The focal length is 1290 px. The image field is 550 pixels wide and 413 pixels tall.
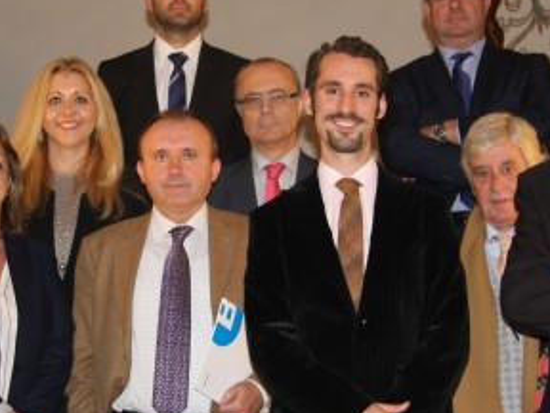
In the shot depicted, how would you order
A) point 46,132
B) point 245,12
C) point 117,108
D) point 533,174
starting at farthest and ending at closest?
1. point 245,12
2. point 117,108
3. point 46,132
4. point 533,174

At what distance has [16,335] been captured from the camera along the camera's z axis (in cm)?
383

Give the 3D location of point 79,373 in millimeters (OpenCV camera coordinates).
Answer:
(-575, 491, 3769)

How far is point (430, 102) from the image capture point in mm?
4836

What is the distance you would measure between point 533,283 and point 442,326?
28 centimetres

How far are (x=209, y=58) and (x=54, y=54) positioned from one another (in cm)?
365

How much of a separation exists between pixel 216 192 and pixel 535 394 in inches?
57.5

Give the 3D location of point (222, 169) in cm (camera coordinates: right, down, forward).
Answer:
(-19, -14, 477)

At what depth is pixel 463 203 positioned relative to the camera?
4.58 m

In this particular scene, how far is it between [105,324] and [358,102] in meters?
0.97

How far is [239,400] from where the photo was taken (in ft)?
11.4

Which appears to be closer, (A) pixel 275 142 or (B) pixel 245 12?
(A) pixel 275 142

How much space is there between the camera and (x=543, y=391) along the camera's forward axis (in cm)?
365

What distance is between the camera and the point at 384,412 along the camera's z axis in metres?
3.21

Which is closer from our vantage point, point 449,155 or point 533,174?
point 533,174

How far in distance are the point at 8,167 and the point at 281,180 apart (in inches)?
40.6

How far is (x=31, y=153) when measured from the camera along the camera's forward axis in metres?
4.33

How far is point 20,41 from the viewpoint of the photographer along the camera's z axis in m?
8.67

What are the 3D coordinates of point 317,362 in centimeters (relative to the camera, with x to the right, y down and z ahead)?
(11, 40, 330)

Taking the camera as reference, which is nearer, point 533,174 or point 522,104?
point 533,174

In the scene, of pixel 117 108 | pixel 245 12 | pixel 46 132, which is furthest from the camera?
pixel 245 12

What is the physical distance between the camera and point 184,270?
3.70 metres

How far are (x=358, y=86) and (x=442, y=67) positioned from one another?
4.64ft
